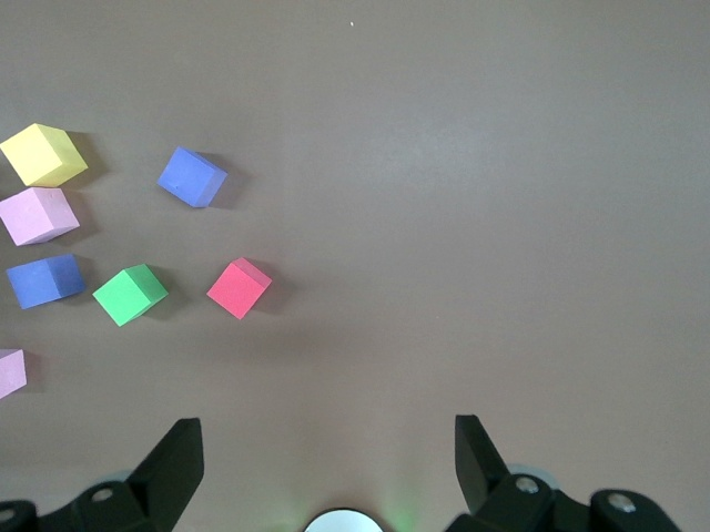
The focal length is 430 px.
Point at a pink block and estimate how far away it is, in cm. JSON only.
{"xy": [237, 288], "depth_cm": 60.6}
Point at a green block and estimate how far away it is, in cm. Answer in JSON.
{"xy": [134, 290], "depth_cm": 60.4}
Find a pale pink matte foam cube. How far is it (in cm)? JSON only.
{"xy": [13, 366], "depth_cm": 65.1}
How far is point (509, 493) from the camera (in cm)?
10.2
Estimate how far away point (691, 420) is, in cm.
70.2
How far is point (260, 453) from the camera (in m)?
0.71
